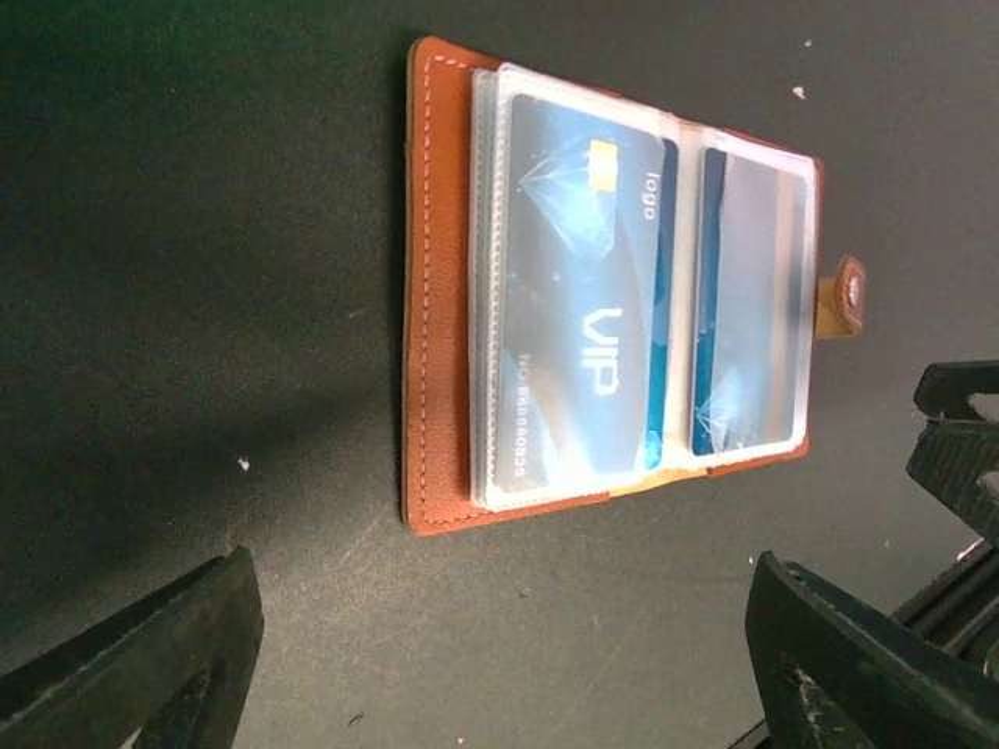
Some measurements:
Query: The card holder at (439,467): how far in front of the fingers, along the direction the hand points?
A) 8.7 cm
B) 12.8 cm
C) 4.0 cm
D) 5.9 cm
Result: C)
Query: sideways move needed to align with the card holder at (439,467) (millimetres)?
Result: Left: 15 mm.
